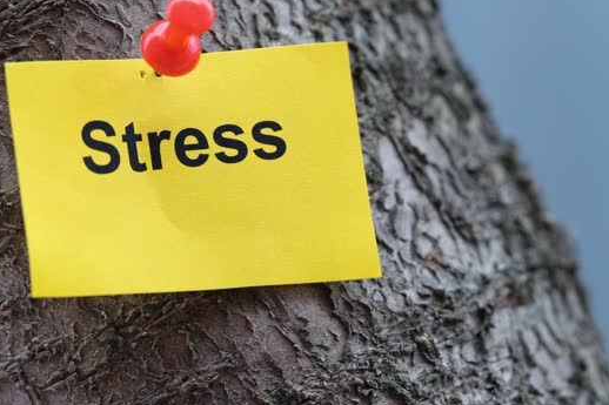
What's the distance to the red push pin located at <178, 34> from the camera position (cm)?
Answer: Its depth is about 19.5 centimetres.
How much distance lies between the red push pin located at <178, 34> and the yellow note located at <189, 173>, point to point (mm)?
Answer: roughly 27 millimetres
